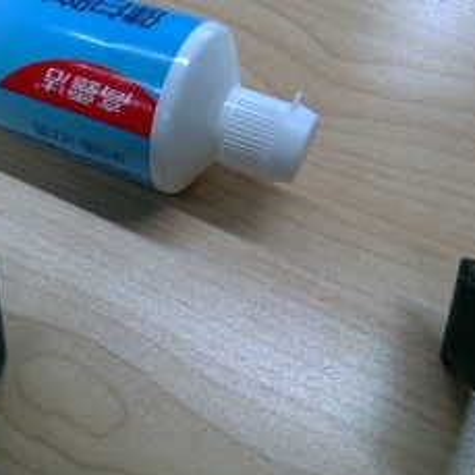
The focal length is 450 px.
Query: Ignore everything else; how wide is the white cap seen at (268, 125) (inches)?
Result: Something like 0.7 in.
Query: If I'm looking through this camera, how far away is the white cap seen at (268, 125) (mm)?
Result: Somewhere near 91 mm.
